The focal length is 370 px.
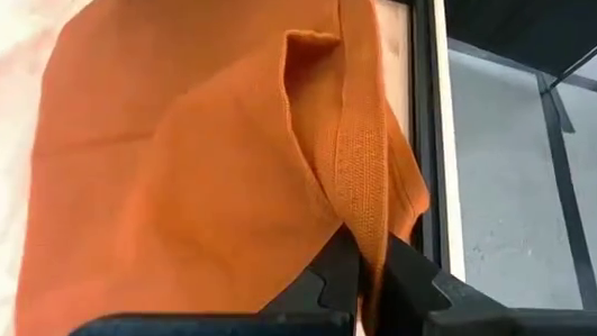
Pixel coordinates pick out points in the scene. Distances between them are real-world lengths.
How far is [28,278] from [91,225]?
0.131 ft

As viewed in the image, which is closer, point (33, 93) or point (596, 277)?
point (33, 93)

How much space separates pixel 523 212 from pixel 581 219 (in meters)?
0.24

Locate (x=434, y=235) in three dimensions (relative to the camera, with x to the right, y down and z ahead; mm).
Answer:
(96, 48, 251)

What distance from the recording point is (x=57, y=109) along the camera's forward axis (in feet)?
0.77

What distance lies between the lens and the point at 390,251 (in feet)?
0.27

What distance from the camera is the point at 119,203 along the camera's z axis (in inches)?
8.54

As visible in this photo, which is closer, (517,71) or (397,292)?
(397,292)

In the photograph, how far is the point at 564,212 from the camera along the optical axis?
1.20 meters

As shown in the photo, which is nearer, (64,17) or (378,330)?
(378,330)

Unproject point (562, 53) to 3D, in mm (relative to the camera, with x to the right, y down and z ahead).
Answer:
(1037, -451, 1357)

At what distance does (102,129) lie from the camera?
9.08 inches

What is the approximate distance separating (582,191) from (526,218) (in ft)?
1.02

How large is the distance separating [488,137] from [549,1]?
1.649ft

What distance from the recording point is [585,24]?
4.043 ft

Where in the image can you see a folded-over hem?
(358,182)

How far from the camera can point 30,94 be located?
0.848 ft

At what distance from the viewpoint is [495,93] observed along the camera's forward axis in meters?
1.38
